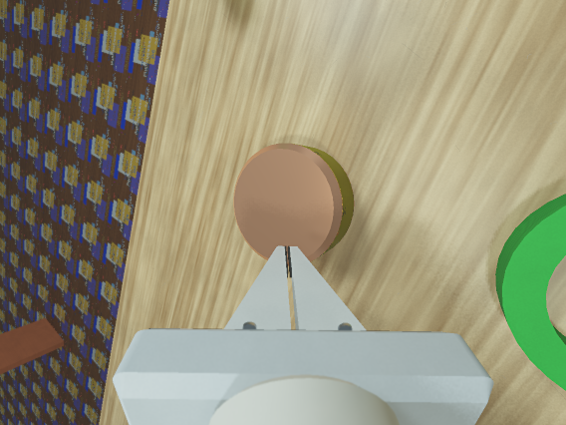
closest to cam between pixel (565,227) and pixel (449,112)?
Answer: pixel (565,227)
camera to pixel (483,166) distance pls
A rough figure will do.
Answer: 17 cm
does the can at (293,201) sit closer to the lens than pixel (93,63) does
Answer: yes
